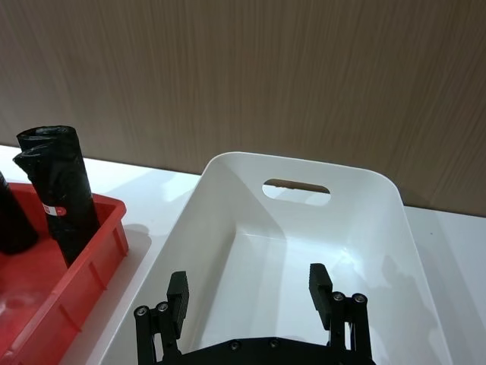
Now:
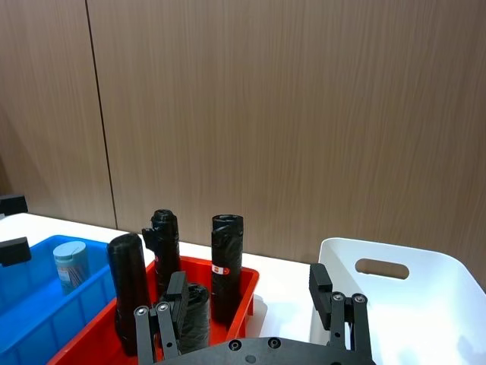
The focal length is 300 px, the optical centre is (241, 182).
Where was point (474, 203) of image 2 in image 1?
[434, 95]
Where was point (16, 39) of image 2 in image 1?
out of view
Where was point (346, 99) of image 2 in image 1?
out of view
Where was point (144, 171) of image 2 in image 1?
out of view
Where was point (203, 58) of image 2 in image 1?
out of view
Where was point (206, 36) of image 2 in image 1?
out of view
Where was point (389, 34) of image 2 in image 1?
out of view
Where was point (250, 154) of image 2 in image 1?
[119, 23]
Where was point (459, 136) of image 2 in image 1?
out of view
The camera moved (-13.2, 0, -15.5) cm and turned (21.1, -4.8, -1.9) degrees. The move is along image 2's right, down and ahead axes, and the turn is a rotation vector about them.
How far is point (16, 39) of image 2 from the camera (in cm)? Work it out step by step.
Same point in image 1: out of view, so can't triangulate
Estimated depth ≈ 66.0 cm
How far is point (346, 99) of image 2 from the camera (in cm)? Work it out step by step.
Same point in image 1: out of view, so can't triangulate
Estimated depth ≈ 50.6 cm
